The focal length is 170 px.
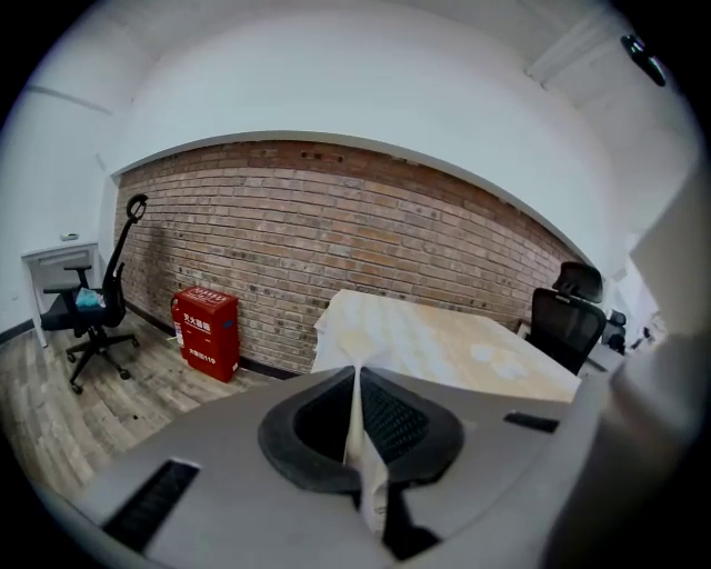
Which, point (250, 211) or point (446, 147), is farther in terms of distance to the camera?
point (250, 211)

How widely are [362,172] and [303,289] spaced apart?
0.695m

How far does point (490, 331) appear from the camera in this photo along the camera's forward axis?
0.574m

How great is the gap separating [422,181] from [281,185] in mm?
749

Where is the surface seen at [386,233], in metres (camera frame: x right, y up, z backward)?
(0.157, 0.265, -0.839)

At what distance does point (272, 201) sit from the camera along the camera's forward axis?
799mm

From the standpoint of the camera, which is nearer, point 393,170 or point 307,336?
point 393,170

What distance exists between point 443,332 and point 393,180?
755 millimetres

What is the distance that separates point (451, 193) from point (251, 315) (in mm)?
1368

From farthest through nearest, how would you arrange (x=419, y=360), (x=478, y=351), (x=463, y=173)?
(x=463, y=173)
(x=478, y=351)
(x=419, y=360)

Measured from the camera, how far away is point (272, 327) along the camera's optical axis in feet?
3.146

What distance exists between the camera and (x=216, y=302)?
30.90 inches

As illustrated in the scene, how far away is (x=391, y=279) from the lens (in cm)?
89.2

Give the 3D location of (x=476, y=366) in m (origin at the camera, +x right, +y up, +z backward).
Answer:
(0.282, -0.190, -0.323)

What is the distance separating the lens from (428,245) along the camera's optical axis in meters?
0.851

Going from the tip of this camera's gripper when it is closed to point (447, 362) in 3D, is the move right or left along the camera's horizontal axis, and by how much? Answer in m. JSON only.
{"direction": "right", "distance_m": 0.194}

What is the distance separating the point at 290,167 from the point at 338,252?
1.765ft

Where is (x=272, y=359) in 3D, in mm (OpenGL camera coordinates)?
(-557, -501, -1014)

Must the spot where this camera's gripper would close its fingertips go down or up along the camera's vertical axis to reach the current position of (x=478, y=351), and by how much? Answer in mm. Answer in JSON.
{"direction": "down", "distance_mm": 134}

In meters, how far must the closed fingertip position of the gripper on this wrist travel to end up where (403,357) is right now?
0.254

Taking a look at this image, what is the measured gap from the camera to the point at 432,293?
911mm

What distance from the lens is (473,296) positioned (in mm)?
918

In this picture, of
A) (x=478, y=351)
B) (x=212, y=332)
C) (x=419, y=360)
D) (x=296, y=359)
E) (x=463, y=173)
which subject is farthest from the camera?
(x=296, y=359)

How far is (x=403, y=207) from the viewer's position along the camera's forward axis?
0.808 meters

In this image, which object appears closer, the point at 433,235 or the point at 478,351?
the point at 478,351

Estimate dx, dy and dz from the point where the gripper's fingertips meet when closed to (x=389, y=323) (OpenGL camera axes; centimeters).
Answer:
(9.2, -6.1, -37.4)

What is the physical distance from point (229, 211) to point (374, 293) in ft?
3.197
